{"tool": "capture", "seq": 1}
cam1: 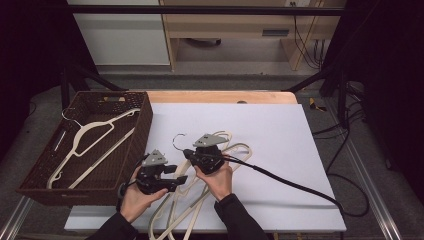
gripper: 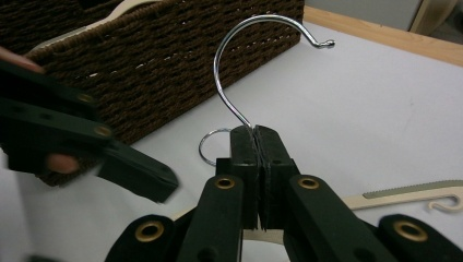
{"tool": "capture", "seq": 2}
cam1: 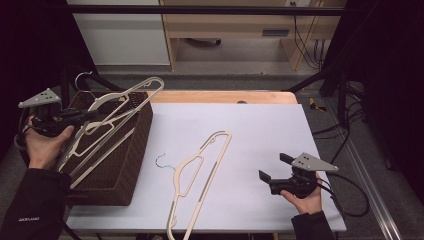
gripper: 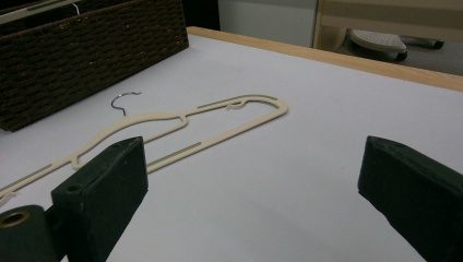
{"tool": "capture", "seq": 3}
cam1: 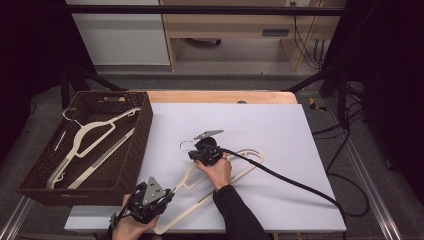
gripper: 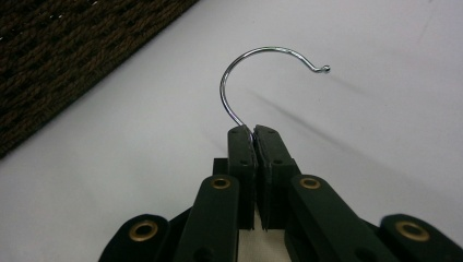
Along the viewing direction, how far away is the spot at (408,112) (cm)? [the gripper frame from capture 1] Roughly 24.6 cm
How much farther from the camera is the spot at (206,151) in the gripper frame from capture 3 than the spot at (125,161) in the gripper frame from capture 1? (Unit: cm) 3.8 cm
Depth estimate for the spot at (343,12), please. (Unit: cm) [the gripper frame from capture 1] Roughly 130.5 cm
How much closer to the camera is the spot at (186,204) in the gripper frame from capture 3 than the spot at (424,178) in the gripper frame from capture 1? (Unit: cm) 5.7 cm
